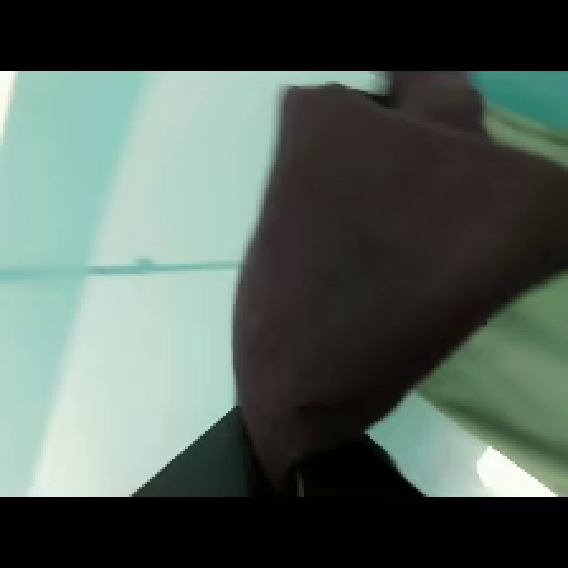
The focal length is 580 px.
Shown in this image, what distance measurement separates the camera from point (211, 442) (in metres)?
0.129

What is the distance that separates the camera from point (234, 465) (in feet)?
0.381
